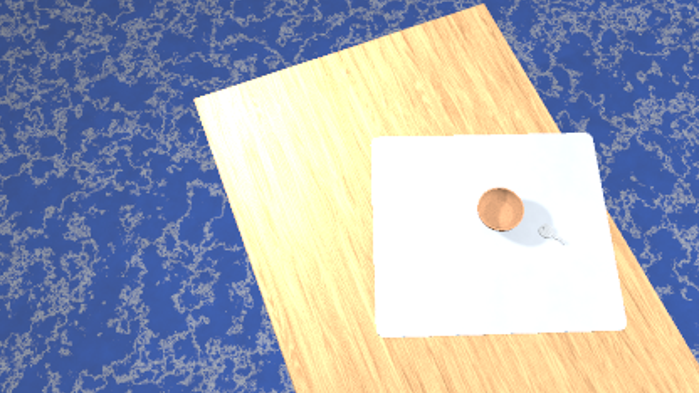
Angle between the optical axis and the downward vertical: 23 deg
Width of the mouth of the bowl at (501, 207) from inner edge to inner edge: 0.078 metres
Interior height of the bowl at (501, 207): 0.023 metres
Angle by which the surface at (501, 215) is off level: 1 deg
